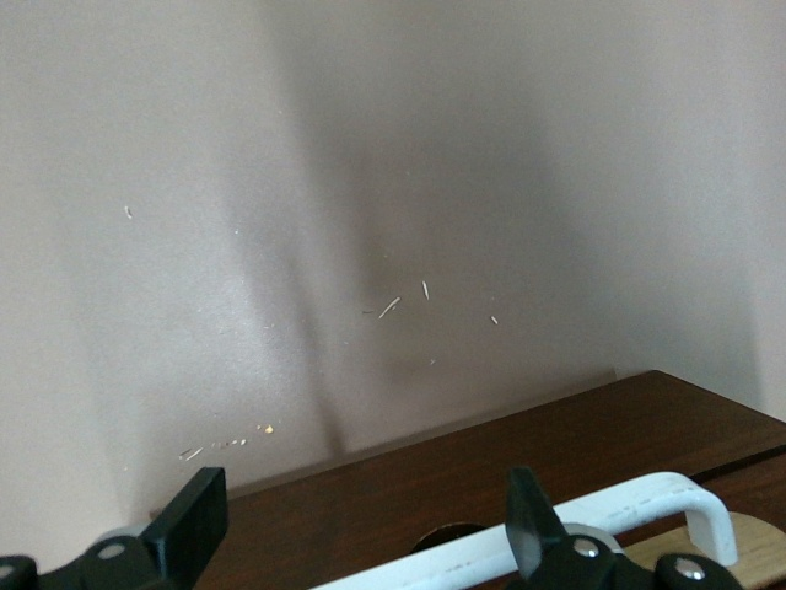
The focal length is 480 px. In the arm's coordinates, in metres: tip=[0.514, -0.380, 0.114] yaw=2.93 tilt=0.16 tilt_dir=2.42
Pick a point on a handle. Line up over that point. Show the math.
Handle: pixel (639, 509)
Spot straight below the gripper: (351, 372)
Gap right in the picture ≈ 0.085 m
Gap up in the picture ≈ -0.003 m
Picture right, in the arm's axes = (cos(yaw), sin(yaw)) = (cos(2.93), sin(2.93)) = (-0.978, 0.210)
Picture up, in the arm's axes = (-sin(yaw), cos(yaw)) = (-0.210, -0.978)
Move = gap right × picture right + gap up × picture up = 0.085 × (-0.978, 0.210) + (-0.003) × (-0.210, -0.978) = (-0.083, 0.021) m
Goal = tip + move = (0.514, -0.380) + (-0.083, 0.021) = (0.431, -0.359) m
Distance to move = √((-0.083)² + 0.021²) = 0.086 m
Lined up already (within 0.02 m)? 0.086 ≥ 0.02, so no
